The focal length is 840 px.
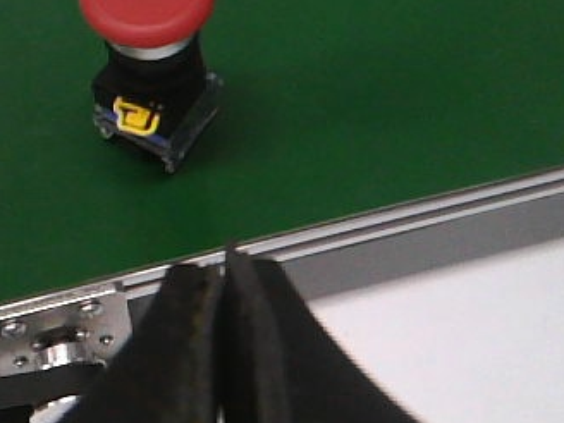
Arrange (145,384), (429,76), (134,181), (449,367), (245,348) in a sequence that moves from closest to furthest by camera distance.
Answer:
1. (145,384)
2. (245,348)
3. (134,181)
4. (429,76)
5. (449,367)

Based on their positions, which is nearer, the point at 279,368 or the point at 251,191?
the point at 279,368

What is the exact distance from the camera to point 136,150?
0.957ft

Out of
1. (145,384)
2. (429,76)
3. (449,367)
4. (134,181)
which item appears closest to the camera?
(145,384)

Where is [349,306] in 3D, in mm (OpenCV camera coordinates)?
(27, 38, 347)

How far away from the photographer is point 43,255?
0.895 ft

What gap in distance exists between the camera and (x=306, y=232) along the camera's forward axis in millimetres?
285

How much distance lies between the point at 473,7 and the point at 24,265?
19.4cm

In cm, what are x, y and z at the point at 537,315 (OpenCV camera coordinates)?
(10.0, 4.0, 35.0)

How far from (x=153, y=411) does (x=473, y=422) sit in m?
0.271

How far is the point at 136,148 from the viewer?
0.292 metres

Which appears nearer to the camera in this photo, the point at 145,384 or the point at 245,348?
the point at 145,384

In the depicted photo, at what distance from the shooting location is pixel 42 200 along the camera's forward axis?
0.281 m

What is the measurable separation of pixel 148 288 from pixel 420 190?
97mm

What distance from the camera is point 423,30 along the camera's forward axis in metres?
0.323

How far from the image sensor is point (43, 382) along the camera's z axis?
0.278m

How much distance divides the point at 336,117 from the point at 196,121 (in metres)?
0.053

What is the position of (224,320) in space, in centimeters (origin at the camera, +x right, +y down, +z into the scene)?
(-0.8, 1.5, 11.6)

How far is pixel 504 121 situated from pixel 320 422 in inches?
9.70

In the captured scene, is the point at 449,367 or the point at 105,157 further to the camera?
the point at 449,367

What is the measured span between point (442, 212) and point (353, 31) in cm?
7.7

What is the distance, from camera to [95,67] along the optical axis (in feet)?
1.004

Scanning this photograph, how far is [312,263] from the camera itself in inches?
12.19
